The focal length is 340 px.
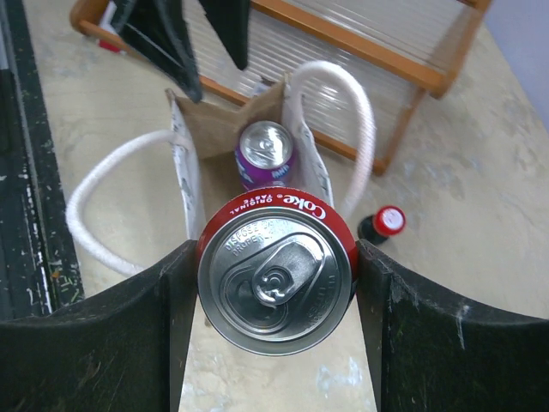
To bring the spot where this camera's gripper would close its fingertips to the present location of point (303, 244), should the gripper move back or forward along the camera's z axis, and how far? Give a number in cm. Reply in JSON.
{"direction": "back", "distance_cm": 3.3}

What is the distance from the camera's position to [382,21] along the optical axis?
0.486 m

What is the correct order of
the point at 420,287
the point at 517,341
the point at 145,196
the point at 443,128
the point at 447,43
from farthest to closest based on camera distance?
the point at 443,128, the point at 145,196, the point at 447,43, the point at 420,287, the point at 517,341

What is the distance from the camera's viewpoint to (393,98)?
1.668 ft

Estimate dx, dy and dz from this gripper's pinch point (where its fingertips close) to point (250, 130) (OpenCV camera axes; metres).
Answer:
(-0.030, -0.100, 0.205)

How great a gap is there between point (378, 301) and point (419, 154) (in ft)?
1.424

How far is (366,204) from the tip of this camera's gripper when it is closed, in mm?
338

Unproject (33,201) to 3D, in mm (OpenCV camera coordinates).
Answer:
(-324, -12, 437)

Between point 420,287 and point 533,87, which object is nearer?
point 420,287

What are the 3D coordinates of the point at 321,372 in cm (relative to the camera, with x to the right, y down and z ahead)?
(5.0, 19.6, 40.7)

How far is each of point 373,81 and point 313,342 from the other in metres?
0.481

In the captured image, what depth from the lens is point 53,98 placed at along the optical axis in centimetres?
47.7

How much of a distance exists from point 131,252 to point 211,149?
0.167 metres

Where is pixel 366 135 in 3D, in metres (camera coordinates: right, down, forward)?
(0.056, -0.049, 0.218)

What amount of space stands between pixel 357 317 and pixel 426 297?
0.367 meters

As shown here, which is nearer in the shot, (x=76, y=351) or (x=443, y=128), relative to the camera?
(x=76, y=351)

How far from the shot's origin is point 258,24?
0.525m

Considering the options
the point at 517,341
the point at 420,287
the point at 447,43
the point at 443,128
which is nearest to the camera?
the point at 517,341

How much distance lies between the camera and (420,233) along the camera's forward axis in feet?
1.507

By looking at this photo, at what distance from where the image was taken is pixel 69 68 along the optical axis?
0.490m

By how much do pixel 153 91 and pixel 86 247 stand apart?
35.6cm

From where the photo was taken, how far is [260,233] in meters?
0.117

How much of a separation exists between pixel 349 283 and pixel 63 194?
456 millimetres

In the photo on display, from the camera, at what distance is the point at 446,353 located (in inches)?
2.54

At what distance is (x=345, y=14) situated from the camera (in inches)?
20.28

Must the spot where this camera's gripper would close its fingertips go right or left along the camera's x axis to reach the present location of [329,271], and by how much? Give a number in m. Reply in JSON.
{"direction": "right", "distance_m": 0.018}
